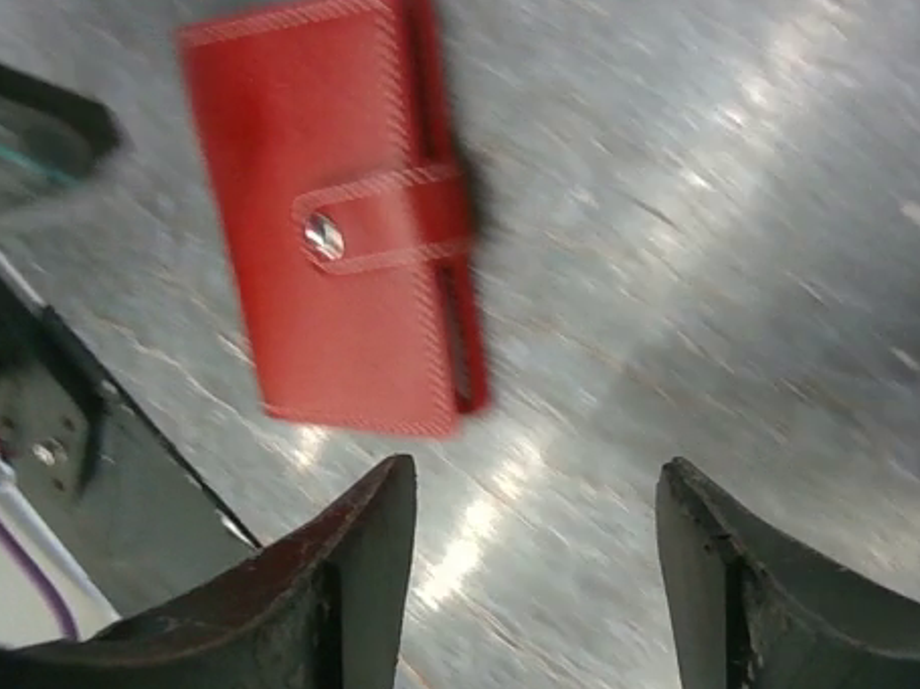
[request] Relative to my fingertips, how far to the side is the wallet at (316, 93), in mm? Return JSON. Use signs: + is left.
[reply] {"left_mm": 49}
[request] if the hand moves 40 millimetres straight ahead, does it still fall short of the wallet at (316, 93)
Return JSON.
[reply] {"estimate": true}
